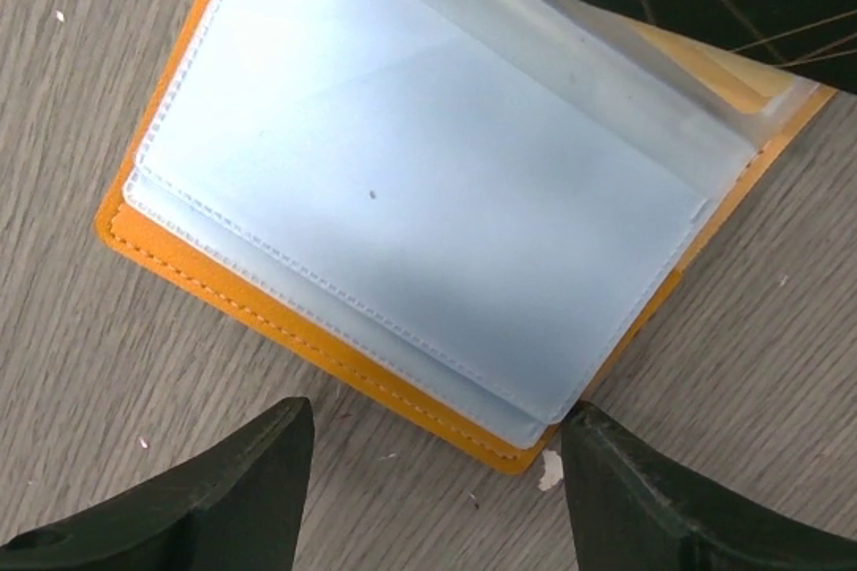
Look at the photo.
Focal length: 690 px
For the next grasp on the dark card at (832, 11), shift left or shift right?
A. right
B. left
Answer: A. right
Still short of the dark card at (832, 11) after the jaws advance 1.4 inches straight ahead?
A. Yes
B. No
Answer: B. No
